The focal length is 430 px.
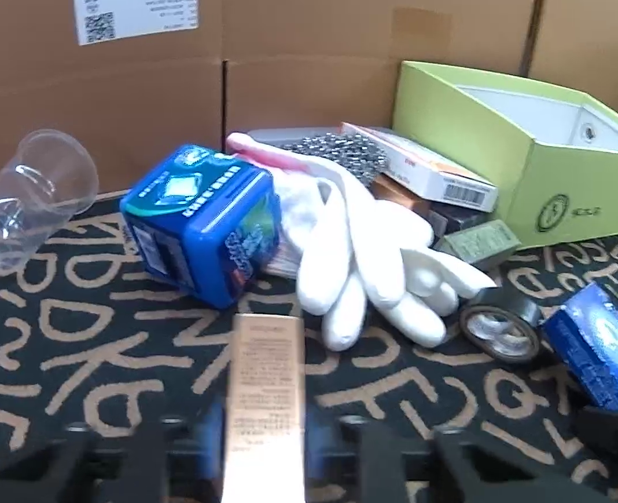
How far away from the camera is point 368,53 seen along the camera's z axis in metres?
0.337

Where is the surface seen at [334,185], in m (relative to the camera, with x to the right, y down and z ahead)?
(0.014, -0.034, 0.224)

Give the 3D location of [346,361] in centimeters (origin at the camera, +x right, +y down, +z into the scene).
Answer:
(1.8, 5.1, 19.6)

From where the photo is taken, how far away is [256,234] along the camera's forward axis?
8.10 inches

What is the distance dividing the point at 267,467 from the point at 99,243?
20.0 cm

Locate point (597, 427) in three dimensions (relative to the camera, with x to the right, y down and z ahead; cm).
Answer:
(13.9, 7.6, 15.7)

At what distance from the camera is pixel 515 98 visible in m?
0.404

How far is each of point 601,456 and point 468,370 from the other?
0.288ft

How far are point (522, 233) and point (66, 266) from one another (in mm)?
304

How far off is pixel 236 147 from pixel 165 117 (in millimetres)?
77

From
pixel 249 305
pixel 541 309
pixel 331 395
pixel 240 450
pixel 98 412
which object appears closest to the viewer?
pixel 240 450

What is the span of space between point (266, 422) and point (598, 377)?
162mm

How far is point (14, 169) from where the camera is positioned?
0.692 feet

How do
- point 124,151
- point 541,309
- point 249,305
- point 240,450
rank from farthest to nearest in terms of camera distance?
point 124,151 > point 541,309 > point 249,305 > point 240,450

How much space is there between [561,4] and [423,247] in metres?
0.413

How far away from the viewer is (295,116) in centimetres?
34.4

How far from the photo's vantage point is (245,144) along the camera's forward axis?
0.258 m

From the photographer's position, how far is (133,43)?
25.2 centimetres

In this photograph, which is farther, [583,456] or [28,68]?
[28,68]

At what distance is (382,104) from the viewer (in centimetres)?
37.2

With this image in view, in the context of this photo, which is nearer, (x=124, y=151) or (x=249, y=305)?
(x=249, y=305)

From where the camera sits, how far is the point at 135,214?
187 millimetres

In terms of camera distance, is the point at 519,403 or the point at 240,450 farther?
the point at 519,403
